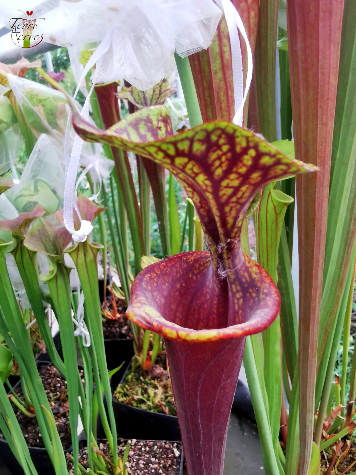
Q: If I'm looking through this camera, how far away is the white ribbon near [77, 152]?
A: 30.0 cm
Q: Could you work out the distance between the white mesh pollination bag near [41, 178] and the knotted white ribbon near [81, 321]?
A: 18.6 cm
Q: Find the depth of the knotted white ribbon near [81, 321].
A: 44.6 cm
